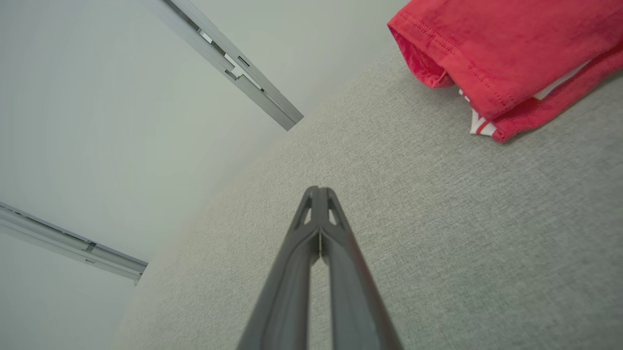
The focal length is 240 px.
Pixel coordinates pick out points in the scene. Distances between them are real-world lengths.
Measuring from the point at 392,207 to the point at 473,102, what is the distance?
91 mm

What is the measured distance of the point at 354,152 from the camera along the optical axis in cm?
25.4

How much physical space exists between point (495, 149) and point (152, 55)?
19.83 inches

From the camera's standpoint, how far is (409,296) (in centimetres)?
14.7

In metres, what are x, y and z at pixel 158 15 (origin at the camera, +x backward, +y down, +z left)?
(-0.370, -0.255, 0.245)

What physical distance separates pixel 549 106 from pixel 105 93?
59.4cm

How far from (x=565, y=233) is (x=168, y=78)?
1.776 ft

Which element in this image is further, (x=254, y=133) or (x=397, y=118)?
(x=254, y=133)

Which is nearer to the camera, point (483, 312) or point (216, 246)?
point (483, 312)

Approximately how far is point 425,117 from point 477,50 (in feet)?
0.21

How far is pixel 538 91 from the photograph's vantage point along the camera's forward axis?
0.14m

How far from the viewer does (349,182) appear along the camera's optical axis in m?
0.23

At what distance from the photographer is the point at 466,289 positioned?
13.1 centimetres

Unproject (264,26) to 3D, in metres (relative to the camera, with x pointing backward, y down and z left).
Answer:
(-0.426, -0.268, 0.086)

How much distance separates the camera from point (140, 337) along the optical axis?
0.38 meters

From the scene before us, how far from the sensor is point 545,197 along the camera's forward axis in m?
0.13

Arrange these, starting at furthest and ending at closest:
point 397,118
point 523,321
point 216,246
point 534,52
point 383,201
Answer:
point 216,246
point 397,118
point 383,201
point 534,52
point 523,321

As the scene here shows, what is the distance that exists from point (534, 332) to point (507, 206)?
2.51 inches

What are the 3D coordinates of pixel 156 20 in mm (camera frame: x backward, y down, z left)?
(-378, -253, 253)

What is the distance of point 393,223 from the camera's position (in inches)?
7.05

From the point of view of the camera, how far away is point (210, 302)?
28.6cm

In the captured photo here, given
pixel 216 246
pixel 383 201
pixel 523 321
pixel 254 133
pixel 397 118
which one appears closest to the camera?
pixel 523 321
